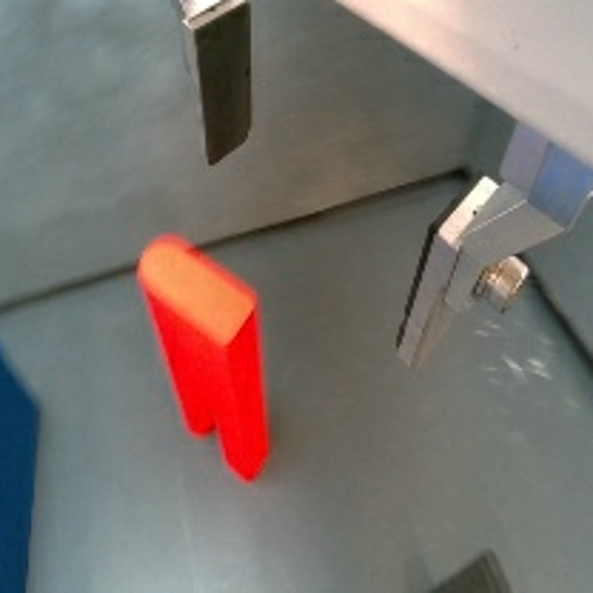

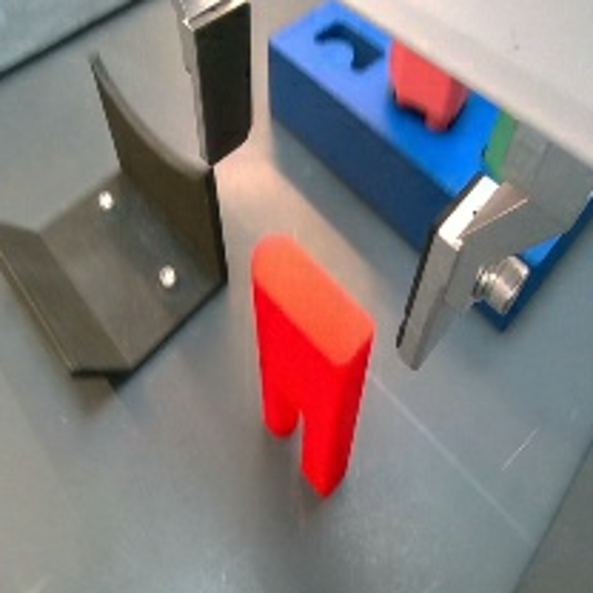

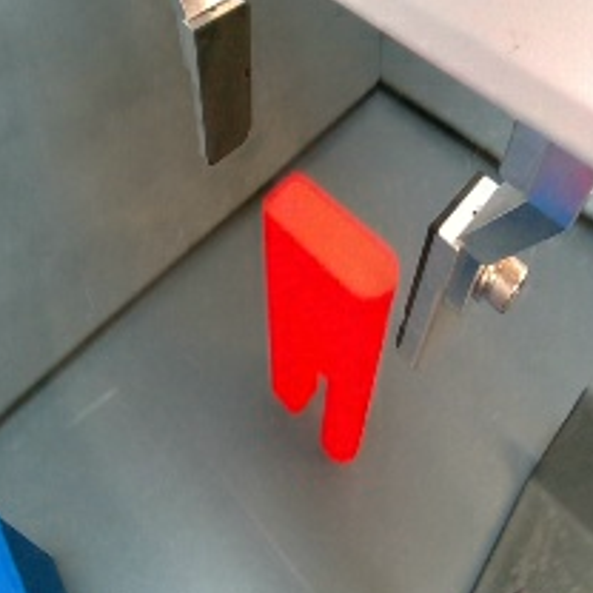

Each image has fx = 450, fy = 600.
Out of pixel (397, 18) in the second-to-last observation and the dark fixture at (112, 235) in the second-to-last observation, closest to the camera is pixel (397, 18) in the second-to-last observation.
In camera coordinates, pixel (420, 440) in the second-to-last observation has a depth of 249 millimetres.
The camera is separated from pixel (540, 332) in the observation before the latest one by 284 millimetres.
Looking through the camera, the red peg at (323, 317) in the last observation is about 166 millimetres away.
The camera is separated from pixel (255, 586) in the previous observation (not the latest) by 213 millimetres.
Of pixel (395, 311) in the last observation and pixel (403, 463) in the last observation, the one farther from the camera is pixel (395, 311) in the last observation.
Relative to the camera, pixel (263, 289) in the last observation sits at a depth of 275 millimetres.
